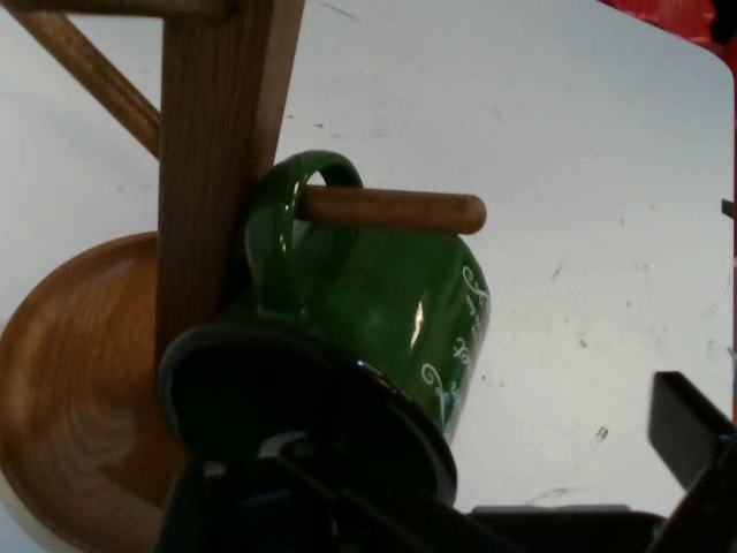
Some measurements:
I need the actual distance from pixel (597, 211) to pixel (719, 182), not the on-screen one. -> 11.4 cm
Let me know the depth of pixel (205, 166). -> 18.3 cm
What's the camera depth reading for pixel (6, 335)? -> 29.1 cm
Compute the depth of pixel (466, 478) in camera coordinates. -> 31.0 cm
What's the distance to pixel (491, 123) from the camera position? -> 46.4 cm
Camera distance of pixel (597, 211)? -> 43.8 cm
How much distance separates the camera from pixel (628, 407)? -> 35.5 cm
